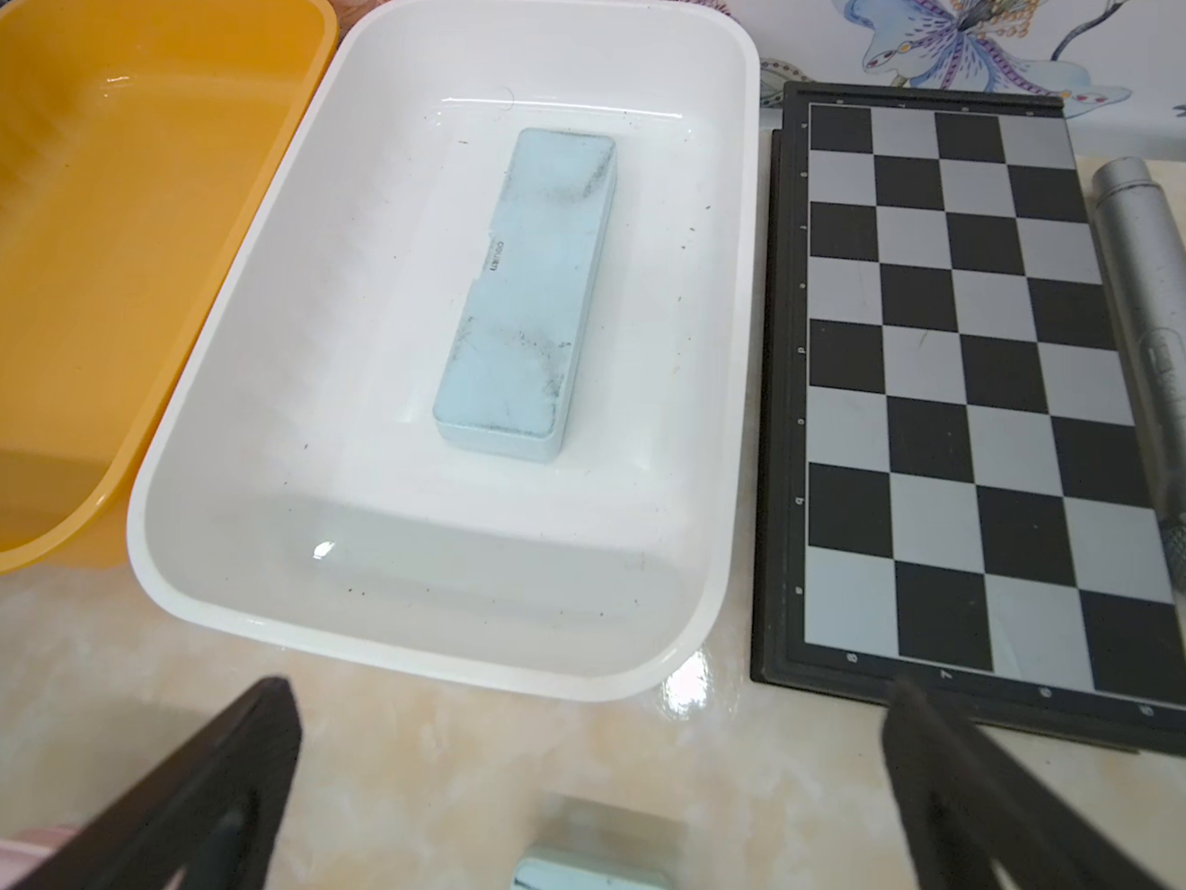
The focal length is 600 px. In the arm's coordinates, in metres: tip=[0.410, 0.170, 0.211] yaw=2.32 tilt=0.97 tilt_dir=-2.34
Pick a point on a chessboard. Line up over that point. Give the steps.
Chessboard: at (956, 526)
Spot straight below the gripper: (625, 734)
Gap right in the picture ≈ 0.144 m
Gap up in the picture ≈ 0.075 m
Picture right, in the arm's axes = (cos(yaw), sin(yaw)) = (cos(2.32), sin(2.32)) = (-0.681, 0.732)
Picture up, in the arm's axes = (-sin(yaw), cos(yaw)) = (-0.732, -0.681)
Move = gap right × picture right + gap up × picture up = 0.144 × (-0.681, 0.732) + 0.075 × (-0.732, -0.681) = (-0.153, 0.054) m
New position = tip + move = (0.410, 0.170) + (-0.153, 0.054) = (0.257, 0.224) m
Distance to move = √((-0.153)² + 0.054²) = 0.162 m
Lined up already (within 0.02 m)? 0.162 ≥ 0.02, so no
